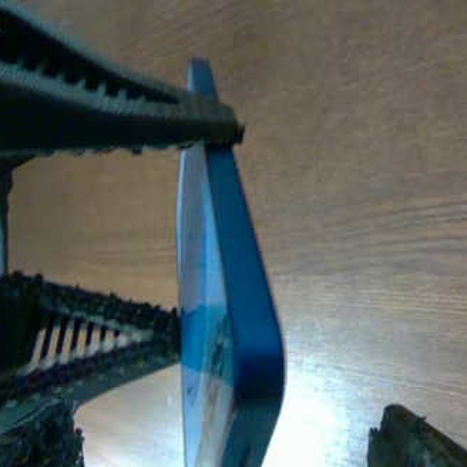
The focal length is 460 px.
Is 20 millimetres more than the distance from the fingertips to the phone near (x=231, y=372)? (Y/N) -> N.
